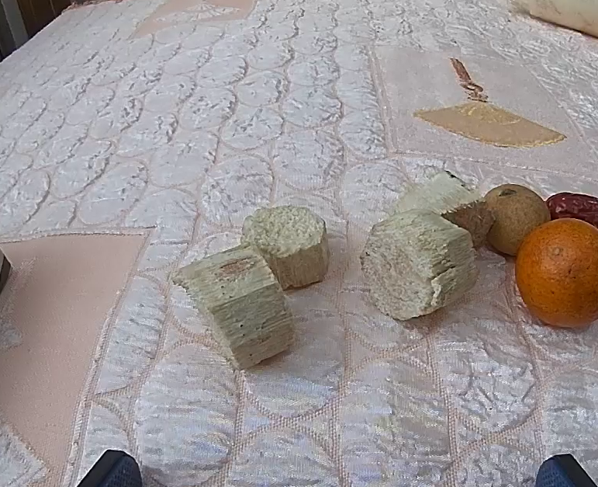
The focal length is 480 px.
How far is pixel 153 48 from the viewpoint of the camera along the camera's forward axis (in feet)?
1.078

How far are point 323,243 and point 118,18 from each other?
40.7 centimetres

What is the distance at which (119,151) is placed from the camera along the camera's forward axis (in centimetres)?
22.1

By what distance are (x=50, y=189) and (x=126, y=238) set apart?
69mm

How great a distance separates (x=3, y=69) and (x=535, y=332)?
483 mm

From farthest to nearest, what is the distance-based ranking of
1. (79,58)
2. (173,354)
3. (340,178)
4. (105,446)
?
(79,58), (340,178), (173,354), (105,446)

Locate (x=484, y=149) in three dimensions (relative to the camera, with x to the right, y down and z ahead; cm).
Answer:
(8.2, -4.5, 20.3)

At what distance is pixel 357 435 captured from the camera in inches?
4.42

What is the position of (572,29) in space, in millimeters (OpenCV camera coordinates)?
(233, -202, 345)

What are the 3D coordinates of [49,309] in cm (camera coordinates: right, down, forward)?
(-8.8, 2.0, 15.1)

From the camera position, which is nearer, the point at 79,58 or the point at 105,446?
the point at 105,446

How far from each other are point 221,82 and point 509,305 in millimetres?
202

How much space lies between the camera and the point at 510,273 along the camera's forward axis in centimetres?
14.9

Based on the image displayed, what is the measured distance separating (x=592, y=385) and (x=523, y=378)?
0.075 ft

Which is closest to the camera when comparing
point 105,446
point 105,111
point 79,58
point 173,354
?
point 105,446

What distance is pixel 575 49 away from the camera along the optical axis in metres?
0.308

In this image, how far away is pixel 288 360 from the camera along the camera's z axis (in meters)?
0.130

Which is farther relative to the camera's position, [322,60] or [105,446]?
[322,60]

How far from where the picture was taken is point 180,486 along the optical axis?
0.345 feet

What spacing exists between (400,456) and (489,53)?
27.9 cm

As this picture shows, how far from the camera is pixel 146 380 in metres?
0.129

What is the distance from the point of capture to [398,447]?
0.109 m

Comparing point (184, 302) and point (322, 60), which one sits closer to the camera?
point (184, 302)
